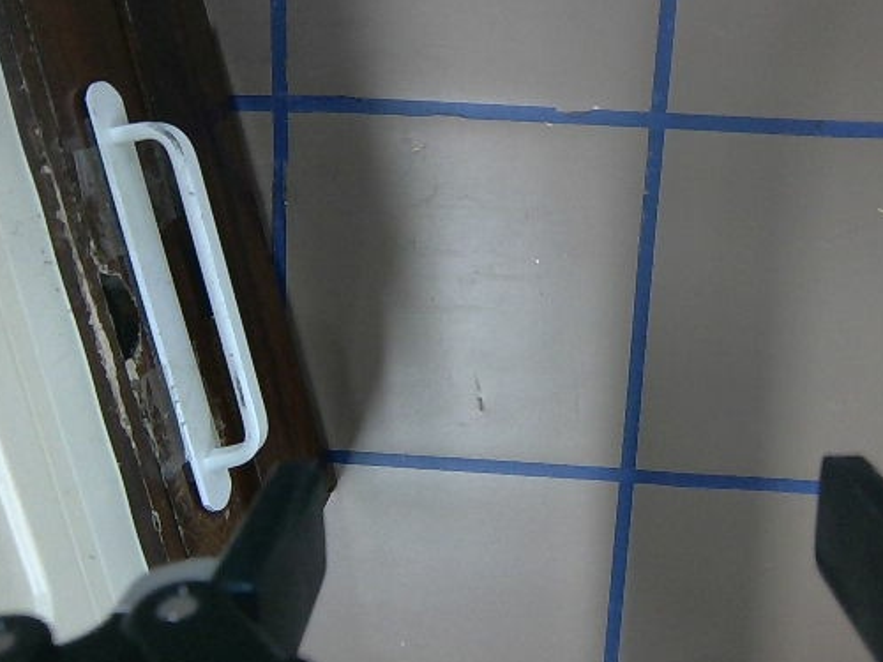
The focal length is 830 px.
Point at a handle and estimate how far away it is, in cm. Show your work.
Position in the image: (117, 136)
Edge pixels: (138, 121), (236, 464)
Size in the image = sqrt((236 - 138)^2 + (464 - 121)^2) = 357 px
Real size: about 16.4 cm
Distance = focal length * real size / size in the image = 830 * 16.4 / 357 = 38.1 cm
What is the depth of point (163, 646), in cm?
9.3
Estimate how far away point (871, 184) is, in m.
0.510
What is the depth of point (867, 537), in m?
0.123
